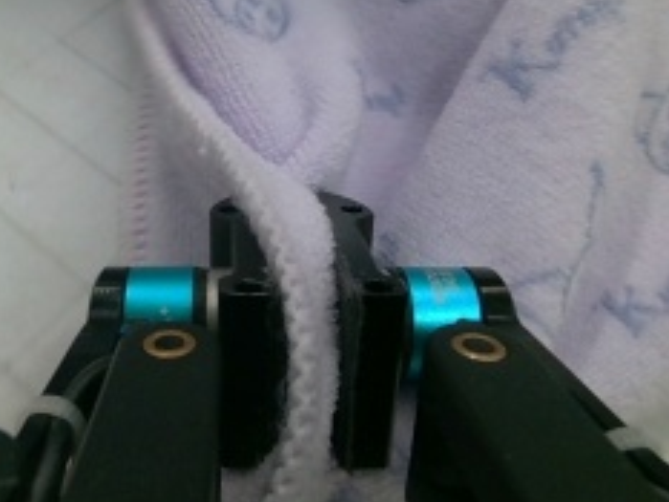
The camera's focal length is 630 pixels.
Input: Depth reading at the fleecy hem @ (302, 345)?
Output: 8.1 cm
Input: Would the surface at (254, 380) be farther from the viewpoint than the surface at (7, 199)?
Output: nope
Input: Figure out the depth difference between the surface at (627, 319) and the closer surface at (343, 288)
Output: 2.8 cm
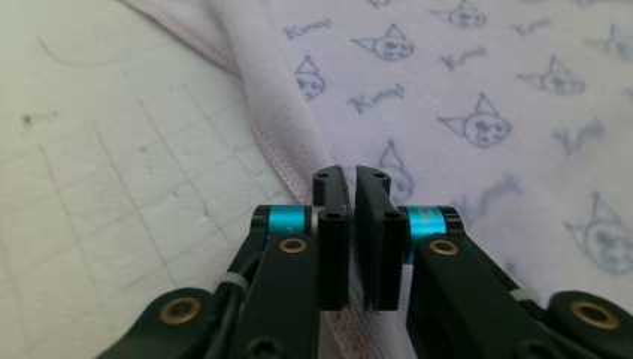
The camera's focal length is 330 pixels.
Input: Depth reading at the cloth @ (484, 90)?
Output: 15.1 cm
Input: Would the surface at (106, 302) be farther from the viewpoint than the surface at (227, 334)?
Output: yep
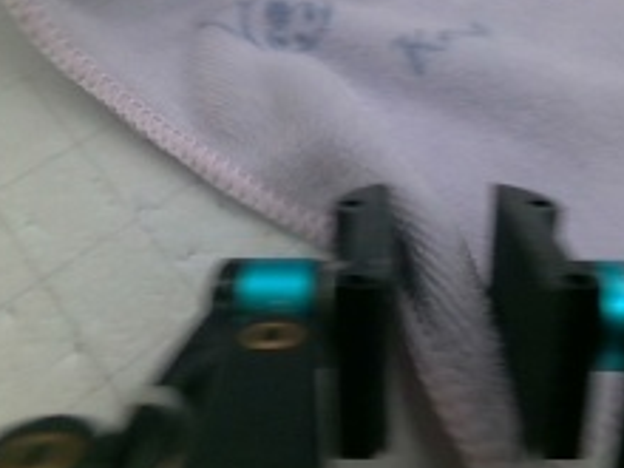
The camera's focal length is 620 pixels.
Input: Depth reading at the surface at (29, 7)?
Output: 13.1 cm
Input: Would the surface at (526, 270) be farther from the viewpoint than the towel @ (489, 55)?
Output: nope
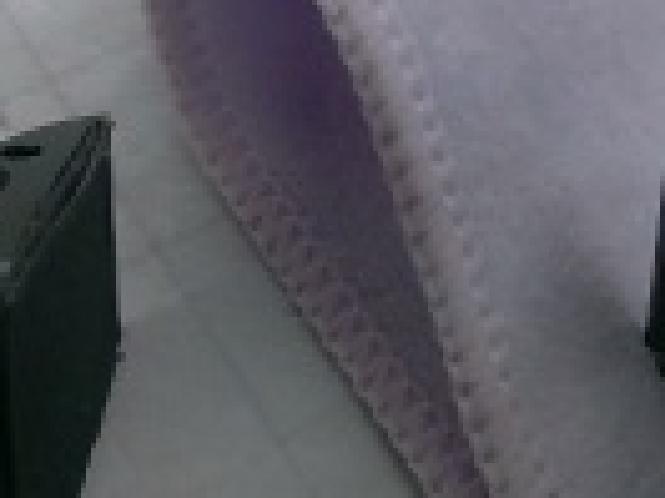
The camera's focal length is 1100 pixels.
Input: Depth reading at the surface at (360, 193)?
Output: 9.9 cm
